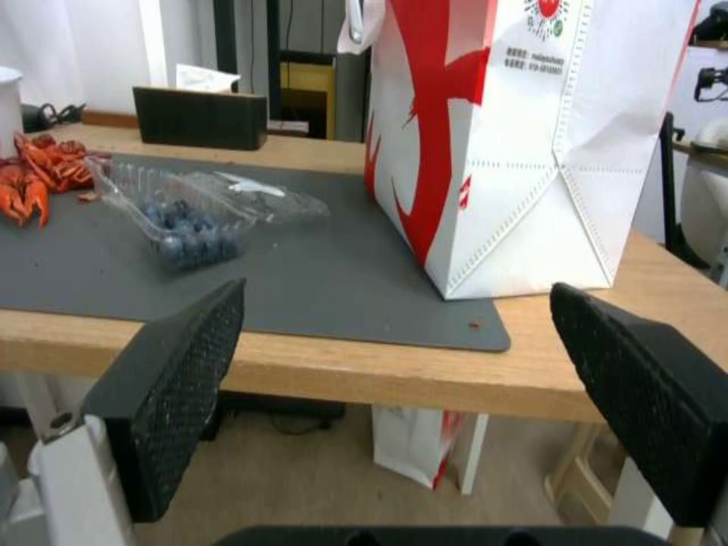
<question>Checking: how far is the surface at (517, 503) from my camera right now (cm)?</question>
<answer>112.8 cm.</answer>
<question>If I'm looking through this camera, how far away is the surface at (320, 243) (cm)?</question>
<answer>41.4 cm.</answer>
<question>i need the depth for the surface at (584, 227)
(Unit: cm)</question>
<answer>36.2 cm.</answer>
<question>quick check: the surface at (310, 517) or the surface at (21, 262) closer to cam?</question>
<answer>The surface at (21, 262).</answer>
